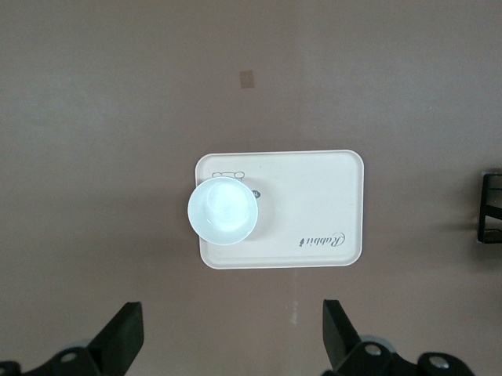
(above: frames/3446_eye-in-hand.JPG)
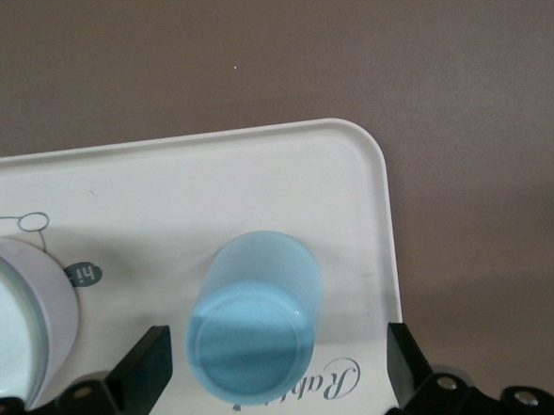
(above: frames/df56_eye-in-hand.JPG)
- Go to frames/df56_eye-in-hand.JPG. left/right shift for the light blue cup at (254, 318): Left: 1.0cm.
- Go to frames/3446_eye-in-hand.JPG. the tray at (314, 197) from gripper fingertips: 42.4cm.
